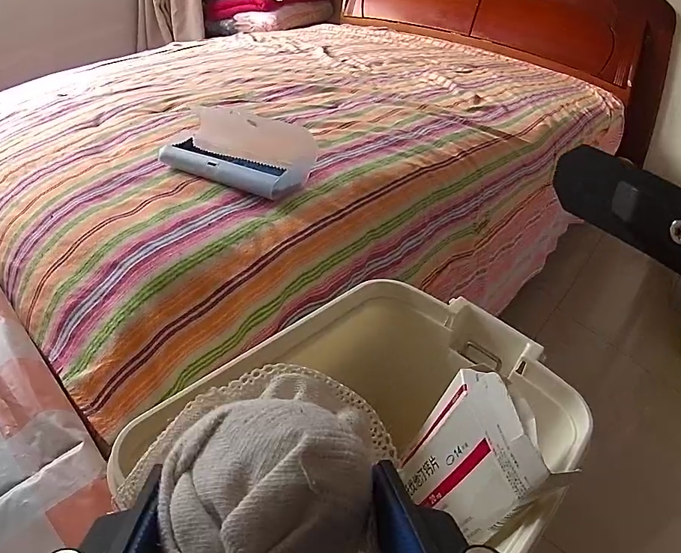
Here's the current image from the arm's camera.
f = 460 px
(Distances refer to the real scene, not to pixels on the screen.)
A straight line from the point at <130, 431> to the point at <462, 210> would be 0.468 meters long.
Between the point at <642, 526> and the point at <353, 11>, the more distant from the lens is the point at <353, 11>.
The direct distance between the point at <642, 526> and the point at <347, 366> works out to 0.796 meters.
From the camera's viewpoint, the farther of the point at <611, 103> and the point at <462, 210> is the point at <611, 103>.
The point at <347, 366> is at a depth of 0.291 meters.
